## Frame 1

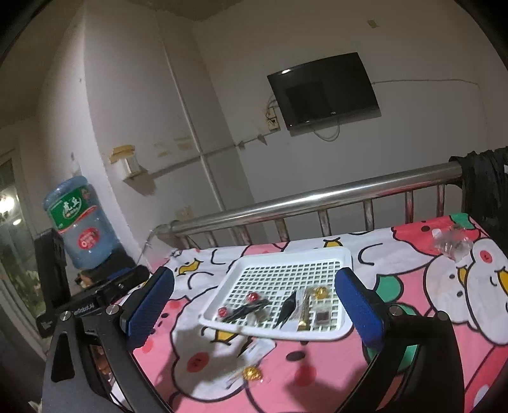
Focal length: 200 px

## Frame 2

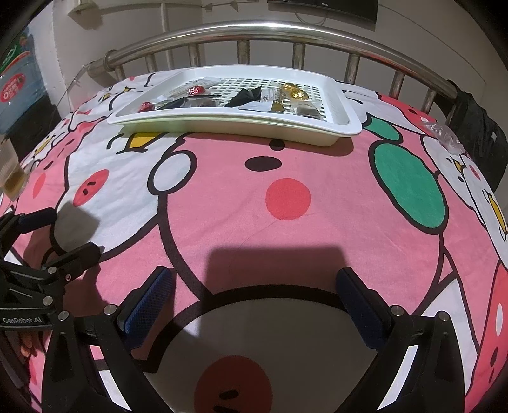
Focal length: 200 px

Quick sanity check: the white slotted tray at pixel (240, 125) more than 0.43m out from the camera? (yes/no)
no
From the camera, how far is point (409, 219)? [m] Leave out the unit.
0.14
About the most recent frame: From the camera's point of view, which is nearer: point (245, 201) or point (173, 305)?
point (173, 305)
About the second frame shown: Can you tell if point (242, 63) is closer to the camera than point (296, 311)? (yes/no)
no
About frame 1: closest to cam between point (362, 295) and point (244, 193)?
point (362, 295)
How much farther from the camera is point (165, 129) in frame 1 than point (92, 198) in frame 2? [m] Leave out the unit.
0.78
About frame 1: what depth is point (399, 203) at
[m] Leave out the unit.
1.27
